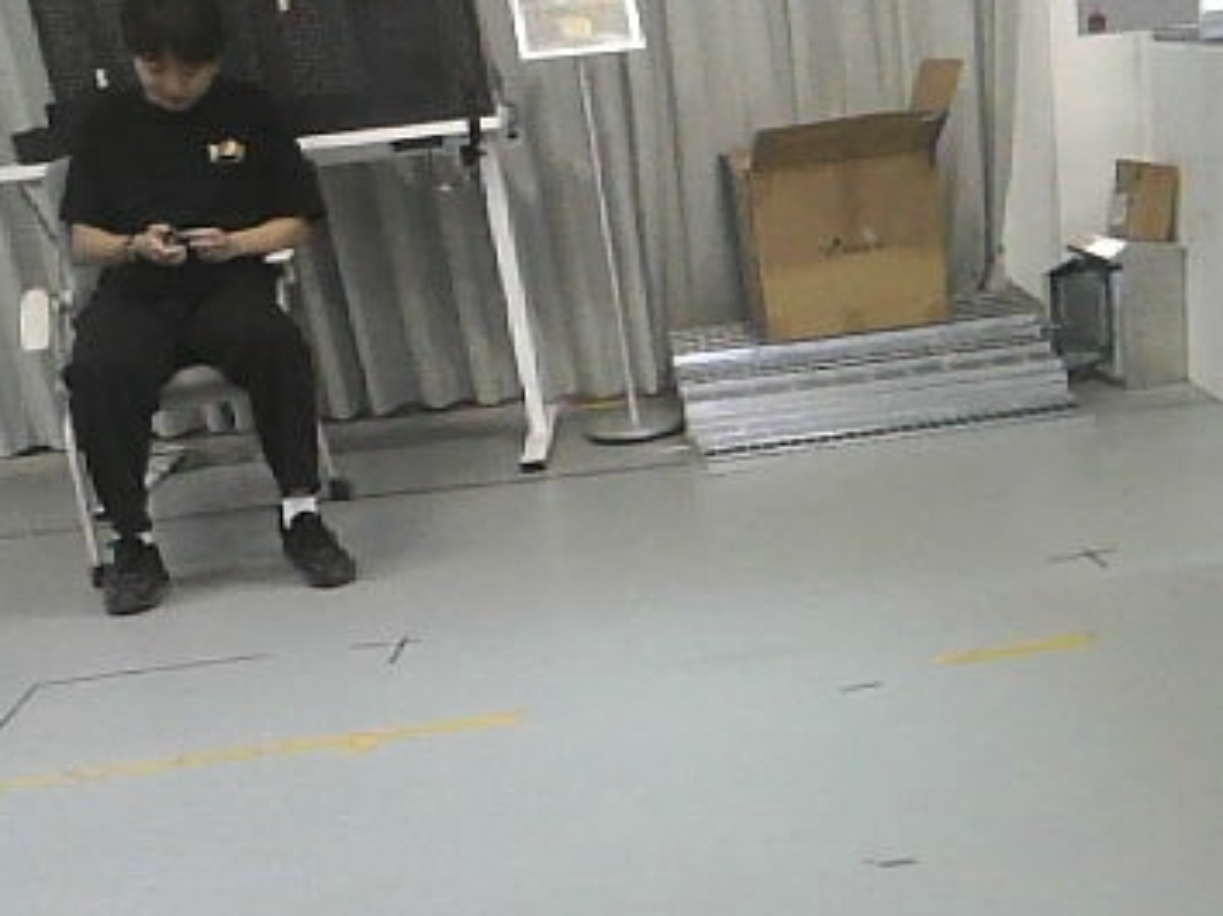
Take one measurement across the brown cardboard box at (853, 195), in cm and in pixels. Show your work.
Physical span: about 52.0 cm
Endpoints: (844, 119), (869, 325)
Apparent span = sqrt((869 - 844)^2 + (325 - 119)^2) = 208 px
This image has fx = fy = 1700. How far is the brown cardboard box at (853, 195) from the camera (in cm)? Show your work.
Depth = focal length * physical span / apparent span = 1700 * 52.0 / 208 = 425.0 cm
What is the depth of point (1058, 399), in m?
4.34
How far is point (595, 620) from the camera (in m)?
3.16
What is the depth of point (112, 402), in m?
3.39
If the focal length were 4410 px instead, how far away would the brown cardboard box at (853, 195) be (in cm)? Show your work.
Depth = focal length * physical span / apparent span = 4410 * 52.0 / 208 = 1102.5 cm
